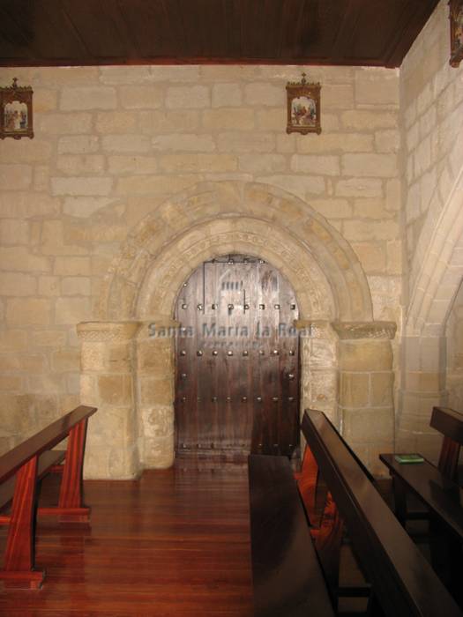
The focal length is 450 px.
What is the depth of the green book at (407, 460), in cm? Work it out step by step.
Edge pixels: (395, 459), (424, 459)
True size: about 18.1 cm
Size in pixels = 424 - 395 = 29 px
Depth = focal length * true size / size in pixels = 450 * 18.1 / 29 = 280.9 cm
